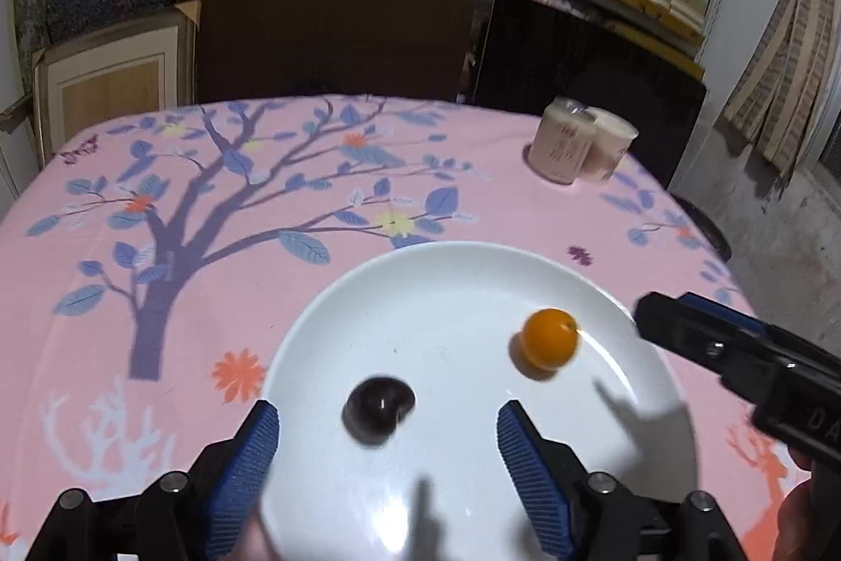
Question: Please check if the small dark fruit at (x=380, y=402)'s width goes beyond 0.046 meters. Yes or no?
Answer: No.

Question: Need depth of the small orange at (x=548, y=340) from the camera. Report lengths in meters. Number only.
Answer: 0.20

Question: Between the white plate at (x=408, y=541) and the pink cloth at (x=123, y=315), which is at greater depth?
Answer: pink cloth

